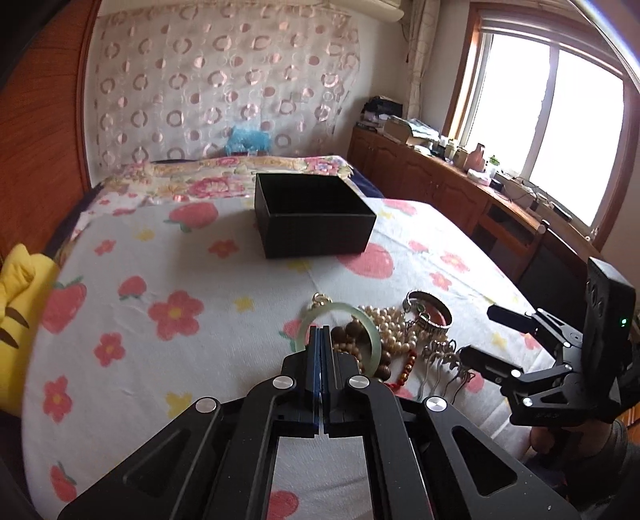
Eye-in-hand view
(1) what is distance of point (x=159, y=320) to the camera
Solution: It's 18.5 cm away.
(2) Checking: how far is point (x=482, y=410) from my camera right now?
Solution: It's 16.8 cm away.
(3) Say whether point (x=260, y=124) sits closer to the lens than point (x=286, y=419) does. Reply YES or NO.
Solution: NO
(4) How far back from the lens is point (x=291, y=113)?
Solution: About 178.4 cm from the camera.
